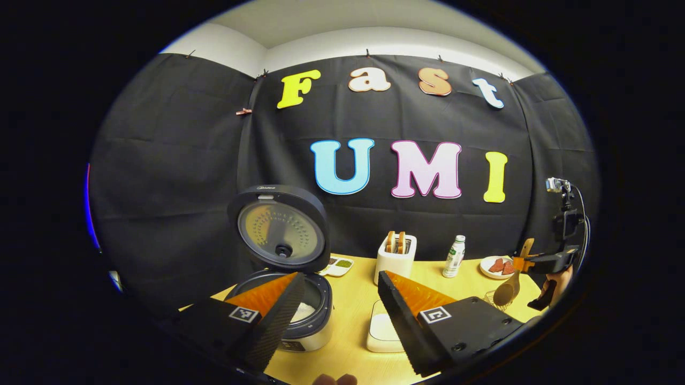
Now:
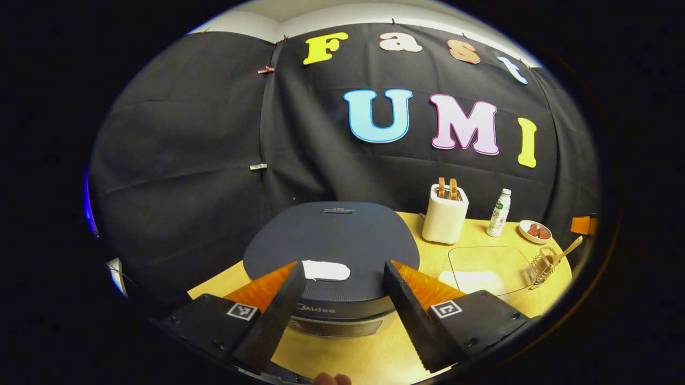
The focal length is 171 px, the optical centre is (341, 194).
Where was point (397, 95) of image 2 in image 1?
[359, 145]
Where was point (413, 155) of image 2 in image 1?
[374, 205]
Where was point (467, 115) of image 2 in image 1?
[429, 160]
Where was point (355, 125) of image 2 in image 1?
[320, 177]
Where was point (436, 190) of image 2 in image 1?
[385, 244]
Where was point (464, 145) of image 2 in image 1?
[424, 192]
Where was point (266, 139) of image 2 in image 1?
[242, 186]
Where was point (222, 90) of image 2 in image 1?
[203, 135]
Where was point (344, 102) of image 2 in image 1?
[311, 153]
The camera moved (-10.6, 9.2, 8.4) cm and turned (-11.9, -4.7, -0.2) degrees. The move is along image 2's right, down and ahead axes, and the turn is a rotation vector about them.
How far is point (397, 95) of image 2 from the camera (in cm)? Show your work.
Same point in image 1: (359, 145)
Lens distortion: too large to triangulate
Depth ≈ 64.0 cm
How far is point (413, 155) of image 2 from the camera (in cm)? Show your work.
Same point in image 1: (374, 205)
Lens distortion: too large to triangulate
Depth ≈ 70.2 cm
